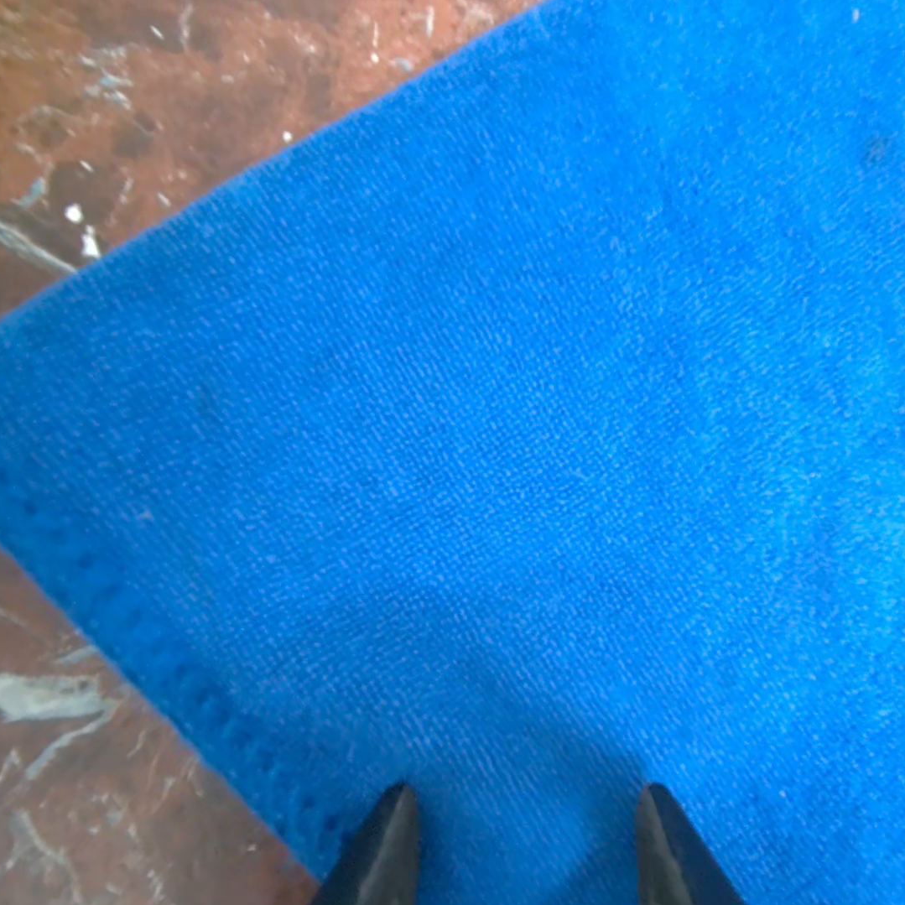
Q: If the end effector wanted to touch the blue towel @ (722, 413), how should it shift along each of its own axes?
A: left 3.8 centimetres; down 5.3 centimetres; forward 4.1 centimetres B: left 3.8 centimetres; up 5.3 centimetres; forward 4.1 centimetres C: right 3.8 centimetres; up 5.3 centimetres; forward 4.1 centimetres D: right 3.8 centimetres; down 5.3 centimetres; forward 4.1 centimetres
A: C: right 3.8 centimetres; up 5.3 centimetres; forward 4.1 centimetres
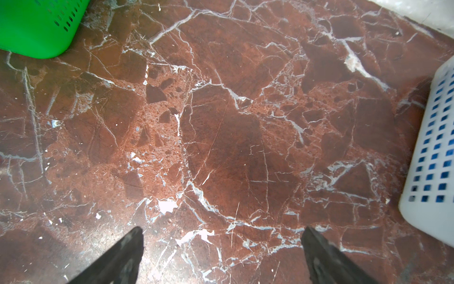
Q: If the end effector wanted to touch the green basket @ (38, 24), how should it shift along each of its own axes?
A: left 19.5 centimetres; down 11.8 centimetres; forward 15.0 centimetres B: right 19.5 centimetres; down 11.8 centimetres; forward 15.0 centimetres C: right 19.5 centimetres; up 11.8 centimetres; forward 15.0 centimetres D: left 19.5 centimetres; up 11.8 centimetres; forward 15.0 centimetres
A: D: left 19.5 centimetres; up 11.8 centimetres; forward 15.0 centimetres
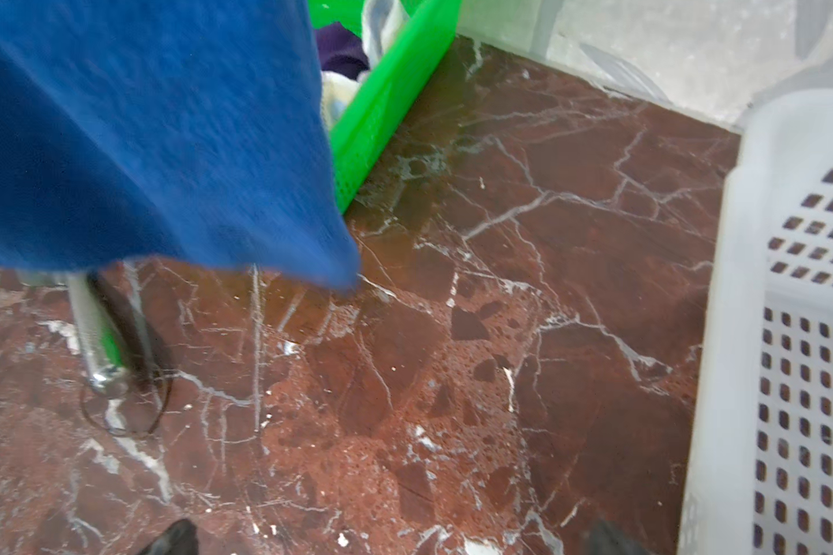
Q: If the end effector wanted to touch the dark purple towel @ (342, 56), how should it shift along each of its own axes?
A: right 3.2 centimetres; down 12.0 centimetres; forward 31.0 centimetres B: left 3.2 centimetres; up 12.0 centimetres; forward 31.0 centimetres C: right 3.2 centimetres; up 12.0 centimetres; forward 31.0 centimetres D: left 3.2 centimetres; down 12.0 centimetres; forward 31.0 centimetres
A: B: left 3.2 centimetres; up 12.0 centimetres; forward 31.0 centimetres
